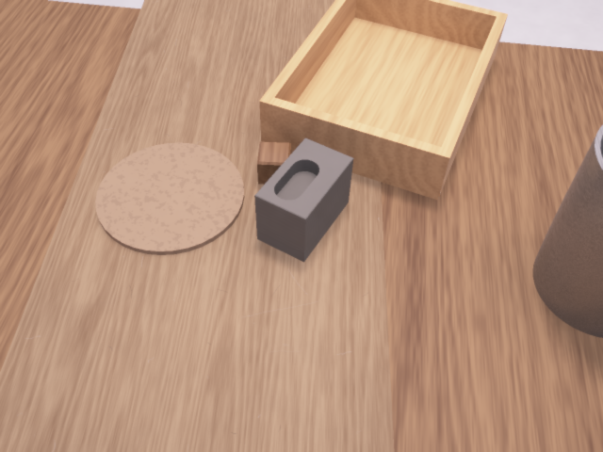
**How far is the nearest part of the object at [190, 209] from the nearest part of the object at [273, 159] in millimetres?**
~10 millimetres

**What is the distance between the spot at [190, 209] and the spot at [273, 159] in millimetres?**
~65 millimetres

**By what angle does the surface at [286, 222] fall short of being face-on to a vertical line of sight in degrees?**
~90°

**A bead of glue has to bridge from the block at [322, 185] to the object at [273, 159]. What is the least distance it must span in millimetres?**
~6 millimetres

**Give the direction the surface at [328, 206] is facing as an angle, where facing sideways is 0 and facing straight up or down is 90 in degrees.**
~0°

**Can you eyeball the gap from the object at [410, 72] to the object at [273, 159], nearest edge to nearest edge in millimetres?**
~10 millimetres

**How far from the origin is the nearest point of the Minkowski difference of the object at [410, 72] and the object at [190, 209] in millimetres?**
~31 millimetres

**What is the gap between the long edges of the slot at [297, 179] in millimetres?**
~18 millimetres

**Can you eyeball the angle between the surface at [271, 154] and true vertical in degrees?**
~90°

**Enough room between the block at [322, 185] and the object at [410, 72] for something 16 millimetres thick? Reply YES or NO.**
YES

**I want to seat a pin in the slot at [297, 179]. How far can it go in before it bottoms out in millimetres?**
~11 millimetres

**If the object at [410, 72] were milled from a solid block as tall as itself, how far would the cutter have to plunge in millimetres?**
~33 millimetres

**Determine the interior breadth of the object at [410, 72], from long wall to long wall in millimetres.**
~121 millimetres

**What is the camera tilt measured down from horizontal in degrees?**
~51°

